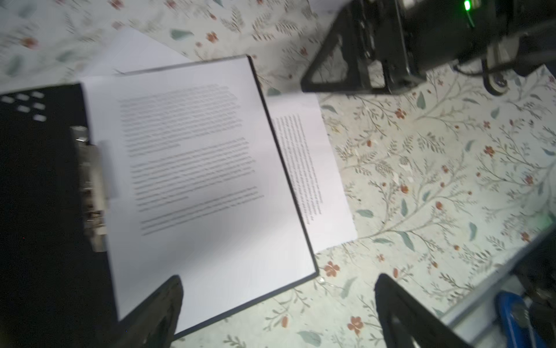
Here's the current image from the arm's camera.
I need to know whether the black-lined folder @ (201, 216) is less than 10 inches from the hand's fingertips.
Yes.
